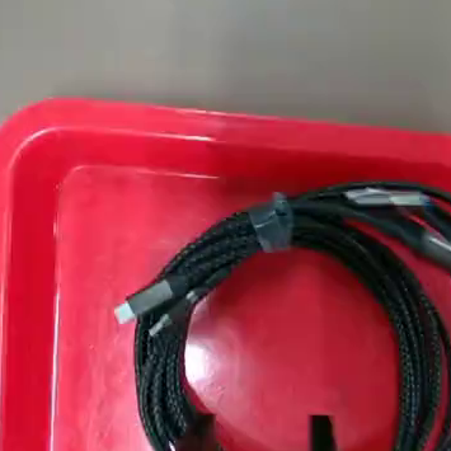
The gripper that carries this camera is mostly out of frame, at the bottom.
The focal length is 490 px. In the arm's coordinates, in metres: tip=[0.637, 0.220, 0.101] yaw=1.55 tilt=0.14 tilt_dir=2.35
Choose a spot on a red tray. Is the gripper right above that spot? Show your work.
Red tray: pixel (20, 286)
Where the gripper would land: (257, 372)
Offset right in the image ≈ -0.110 m
Offset up in the image ≈ 0.046 m
Image right, in the arm's axes = (cos(yaw), sin(yaw)) = (cos(1.55), sin(1.55)) = (0.021, 1.000)
Image up, in the arm's axes = (-sin(yaw), cos(yaw)) = (-1.000, 0.021)
Move = offset right · image right + offset up · image up = -0.110 · (0.021, 1.000) + 0.046 · (-1.000, 0.021) = (-0.048, -0.109) m
Goal = tip + move = (0.637, 0.220) + (-0.048, -0.109) = (0.589, 0.111) m
Length of the move = √((-0.048)² + (-0.109)²) = 0.119 m
Lined up (within 0.02 m)? 0.119 ≥ 0.02, so no
